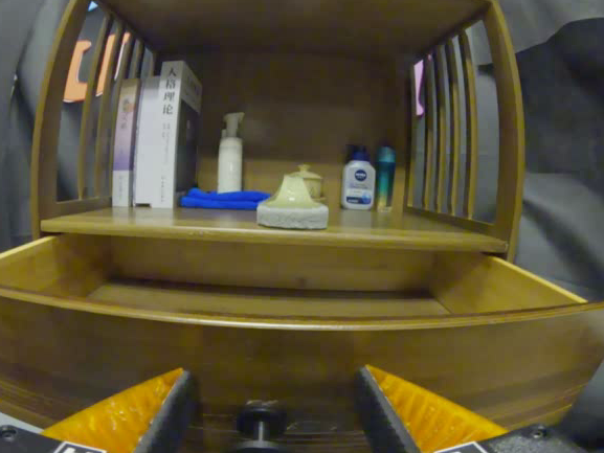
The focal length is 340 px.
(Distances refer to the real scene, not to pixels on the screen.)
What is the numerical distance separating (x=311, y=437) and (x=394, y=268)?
1.158ft

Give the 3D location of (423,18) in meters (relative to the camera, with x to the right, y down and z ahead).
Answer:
(0.198, -0.379, 0.405)

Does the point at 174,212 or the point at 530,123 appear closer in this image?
the point at 174,212

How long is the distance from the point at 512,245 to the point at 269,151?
18.93 inches

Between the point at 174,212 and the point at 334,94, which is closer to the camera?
the point at 174,212

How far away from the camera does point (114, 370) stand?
0.423 feet

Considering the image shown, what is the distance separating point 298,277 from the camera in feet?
1.50

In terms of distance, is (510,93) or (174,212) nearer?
(510,93)

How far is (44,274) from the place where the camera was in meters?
0.26

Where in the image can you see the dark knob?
(259, 446)

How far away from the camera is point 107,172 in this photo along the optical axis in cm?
45.8

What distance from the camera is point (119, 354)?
12.9 centimetres

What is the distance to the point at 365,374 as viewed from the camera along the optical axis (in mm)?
133

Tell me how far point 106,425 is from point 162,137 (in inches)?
18.71

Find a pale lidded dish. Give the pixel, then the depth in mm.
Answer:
(292, 203), 339 mm

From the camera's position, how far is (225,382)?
134 mm

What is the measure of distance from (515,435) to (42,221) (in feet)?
1.36

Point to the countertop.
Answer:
(186,225)

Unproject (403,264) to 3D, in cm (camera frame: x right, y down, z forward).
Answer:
(14.6, 6.0, 46.6)

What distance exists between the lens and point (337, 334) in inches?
5.38
